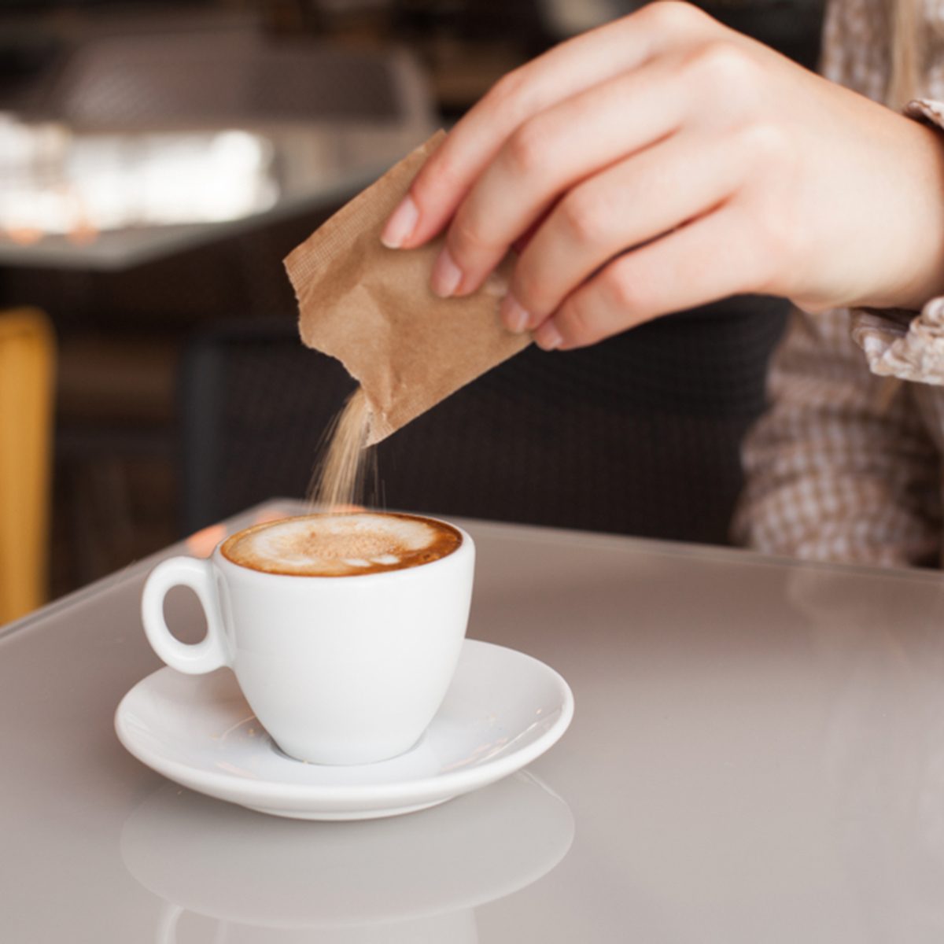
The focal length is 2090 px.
(1) Roughly how long would you say the white saucer seen at 417,779 is? No need to be exact.
Solution: Approximately 11 cm
(2) How far does the camera sit from the white saucer seen at 417,779? No need to be exact.
Solution: Approximately 52 cm
(3) Could you tell me the width of the brown sugar packet seen at 396,307? No need to be exact.
Solution: Approximately 6 cm
(4) Looking at the white espresso cup seen at 326,645, how wide is it? No need to be exact.
Solution: Approximately 6 cm
